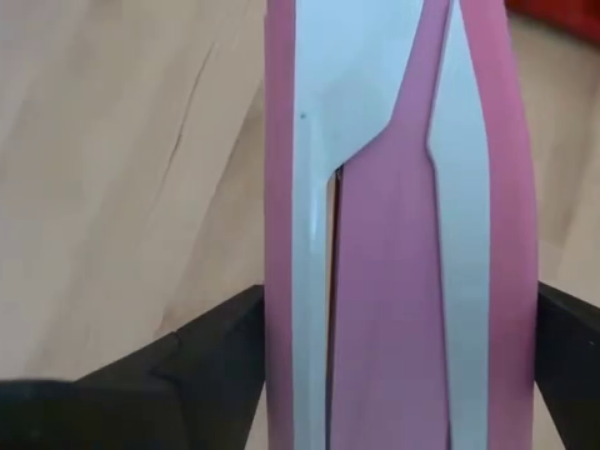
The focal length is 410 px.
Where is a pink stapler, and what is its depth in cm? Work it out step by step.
Position in the image: (400, 335)
Endpoints: (265, 225), (535, 225)
Size in pixels = 535 − 265 = 270 px
Real size ≈ 5.7 cm
Distance = focal length × real size / size in pixels = 410 × 5.7 / 270 = 8.7 cm
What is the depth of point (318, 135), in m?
0.077
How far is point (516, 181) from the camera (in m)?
0.084
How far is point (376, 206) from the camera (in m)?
0.081
